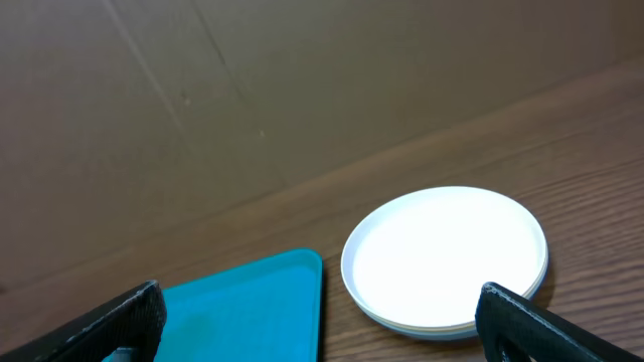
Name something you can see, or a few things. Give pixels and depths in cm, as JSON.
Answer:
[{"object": "plates", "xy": [445, 252], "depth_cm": 33.3}]

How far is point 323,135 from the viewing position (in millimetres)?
618

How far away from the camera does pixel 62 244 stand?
0.76 meters

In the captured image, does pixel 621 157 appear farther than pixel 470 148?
No

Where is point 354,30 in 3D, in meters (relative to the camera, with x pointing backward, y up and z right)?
(-0.538, 0.246, 0.059)

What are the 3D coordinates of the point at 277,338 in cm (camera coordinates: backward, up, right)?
(-32.9, -16.1, -4.2)

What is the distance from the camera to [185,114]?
61.2 centimetres

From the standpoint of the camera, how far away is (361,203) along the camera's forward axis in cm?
48.9

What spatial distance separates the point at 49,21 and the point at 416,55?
0.63 meters

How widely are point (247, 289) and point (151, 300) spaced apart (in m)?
0.35

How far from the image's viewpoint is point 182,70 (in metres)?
0.58

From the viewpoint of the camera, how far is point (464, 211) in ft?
1.17

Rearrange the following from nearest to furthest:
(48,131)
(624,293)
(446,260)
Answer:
1. (624,293)
2. (446,260)
3. (48,131)

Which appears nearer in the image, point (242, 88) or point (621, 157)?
point (621, 157)

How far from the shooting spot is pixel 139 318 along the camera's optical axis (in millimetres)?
82

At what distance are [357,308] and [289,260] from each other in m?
0.12

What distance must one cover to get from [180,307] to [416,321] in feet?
1.07

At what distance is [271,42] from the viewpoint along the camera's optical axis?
0.55 m
